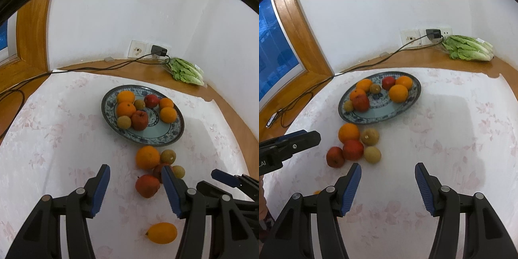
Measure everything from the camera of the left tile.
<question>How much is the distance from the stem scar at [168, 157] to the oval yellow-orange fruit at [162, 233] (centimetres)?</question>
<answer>11 centimetres</answer>
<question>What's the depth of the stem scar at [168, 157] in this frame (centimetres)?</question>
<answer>18 centimetres</answer>
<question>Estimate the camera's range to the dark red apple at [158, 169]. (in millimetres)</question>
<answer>159 millimetres</answer>
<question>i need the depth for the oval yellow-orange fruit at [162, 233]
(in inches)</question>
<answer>4 inches</answer>
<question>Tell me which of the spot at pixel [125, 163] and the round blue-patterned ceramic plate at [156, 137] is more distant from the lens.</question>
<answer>the round blue-patterned ceramic plate at [156, 137]</answer>
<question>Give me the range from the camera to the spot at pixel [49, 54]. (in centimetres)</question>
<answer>28 centimetres</answer>
